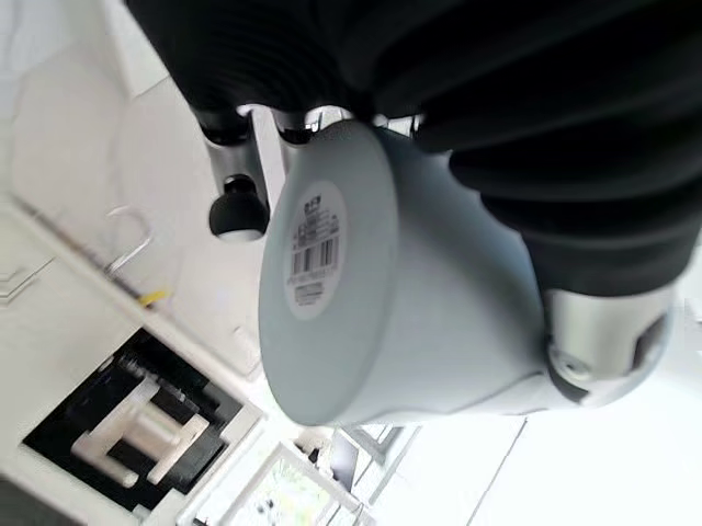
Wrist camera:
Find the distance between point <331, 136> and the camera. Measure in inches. 4
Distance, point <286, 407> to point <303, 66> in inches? 3
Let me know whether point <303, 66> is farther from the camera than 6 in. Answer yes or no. no
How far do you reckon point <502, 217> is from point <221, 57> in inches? 3
